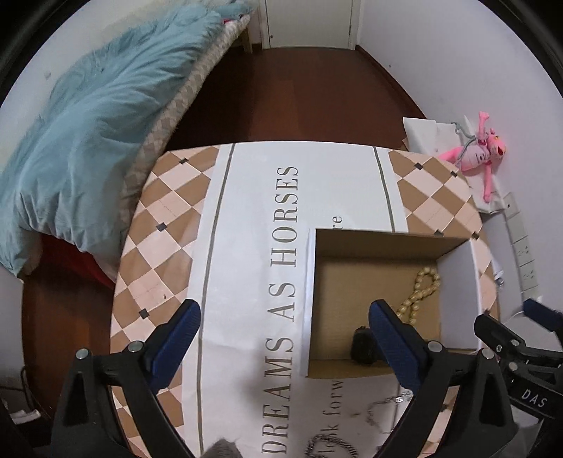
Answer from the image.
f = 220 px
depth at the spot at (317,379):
19.2 centimeters
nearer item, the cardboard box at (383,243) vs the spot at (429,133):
the cardboard box at (383,243)
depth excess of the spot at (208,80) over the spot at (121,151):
99.8 centimeters
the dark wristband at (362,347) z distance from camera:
17.9 centimeters
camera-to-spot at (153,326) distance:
21.7 centimeters
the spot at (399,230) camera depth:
25.2 centimeters
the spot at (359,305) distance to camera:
21.9 centimeters
